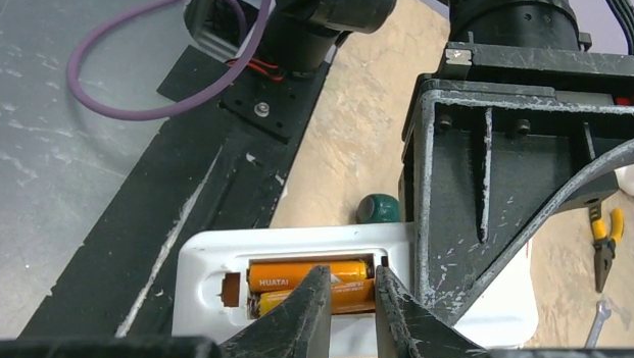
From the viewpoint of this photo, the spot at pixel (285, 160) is 401 millimeters away.
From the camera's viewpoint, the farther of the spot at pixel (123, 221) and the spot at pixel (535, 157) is the spot at pixel (123, 221).
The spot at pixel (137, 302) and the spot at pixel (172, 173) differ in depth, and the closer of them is the spot at pixel (137, 302).
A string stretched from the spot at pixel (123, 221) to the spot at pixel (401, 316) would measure 267 millimeters.
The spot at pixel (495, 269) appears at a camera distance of 145 millimeters.
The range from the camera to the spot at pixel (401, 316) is 93 millimeters.
